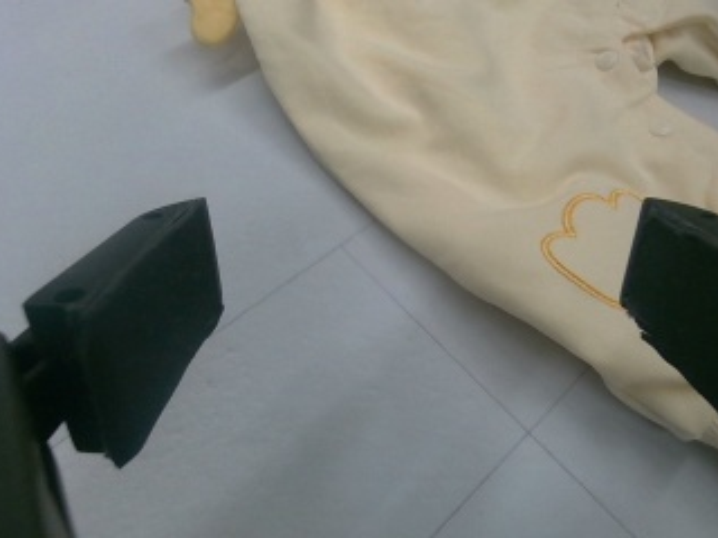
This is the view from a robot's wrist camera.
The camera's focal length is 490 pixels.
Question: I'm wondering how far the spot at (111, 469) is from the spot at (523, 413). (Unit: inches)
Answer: I get 4.9 inches.

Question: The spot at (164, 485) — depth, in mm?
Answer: Roughly 143 millimeters from the viewpoint.

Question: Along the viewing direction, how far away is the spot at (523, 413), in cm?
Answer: Approximately 15.0 centimeters.

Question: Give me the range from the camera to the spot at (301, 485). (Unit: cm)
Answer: That's 14.2 centimeters.

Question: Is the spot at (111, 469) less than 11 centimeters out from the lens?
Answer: Nope

